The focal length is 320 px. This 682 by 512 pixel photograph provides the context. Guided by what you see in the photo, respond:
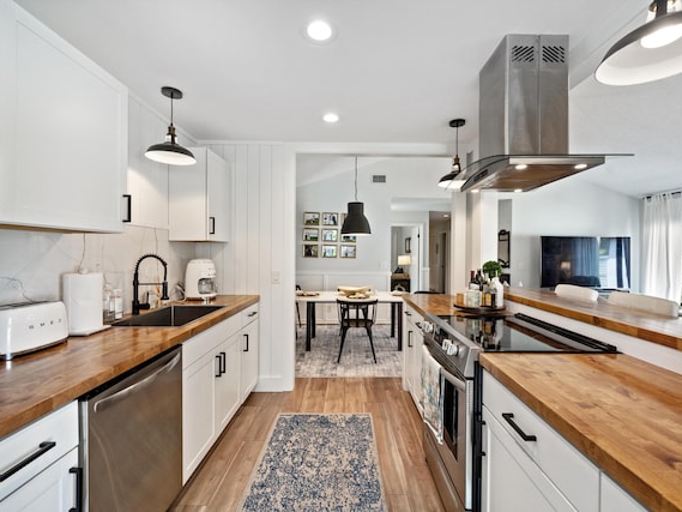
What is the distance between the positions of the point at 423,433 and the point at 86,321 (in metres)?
2.10

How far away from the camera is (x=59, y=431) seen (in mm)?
988

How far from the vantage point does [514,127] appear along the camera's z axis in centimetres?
166

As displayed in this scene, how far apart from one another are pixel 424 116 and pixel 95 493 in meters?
2.83

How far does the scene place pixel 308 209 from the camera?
6.56m

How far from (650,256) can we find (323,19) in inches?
308

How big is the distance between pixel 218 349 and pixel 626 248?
25.4ft

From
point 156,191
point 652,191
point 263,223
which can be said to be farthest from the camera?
point 652,191

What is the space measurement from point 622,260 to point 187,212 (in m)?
7.77

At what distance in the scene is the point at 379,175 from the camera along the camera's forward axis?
646cm

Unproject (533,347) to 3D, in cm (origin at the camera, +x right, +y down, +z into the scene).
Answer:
(88, 41, 142)

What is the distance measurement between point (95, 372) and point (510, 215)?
6.90 meters

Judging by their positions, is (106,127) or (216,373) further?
(216,373)

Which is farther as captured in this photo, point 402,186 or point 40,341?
point 402,186

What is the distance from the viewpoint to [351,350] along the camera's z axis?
14.9 ft

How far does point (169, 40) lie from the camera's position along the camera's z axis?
1.65 m

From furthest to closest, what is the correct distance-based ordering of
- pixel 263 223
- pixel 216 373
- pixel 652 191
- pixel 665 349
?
pixel 652 191 > pixel 263 223 > pixel 216 373 > pixel 665 349

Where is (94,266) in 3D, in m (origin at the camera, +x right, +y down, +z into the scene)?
(-1.52, 0.07, 2.01)

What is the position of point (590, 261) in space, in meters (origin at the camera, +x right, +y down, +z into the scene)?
(4.90, 0.12, 6.11)

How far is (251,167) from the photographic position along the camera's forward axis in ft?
10.5

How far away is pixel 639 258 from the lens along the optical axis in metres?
6.46

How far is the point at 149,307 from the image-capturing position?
7.92 ft

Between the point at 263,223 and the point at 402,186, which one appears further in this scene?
the point at 402,186
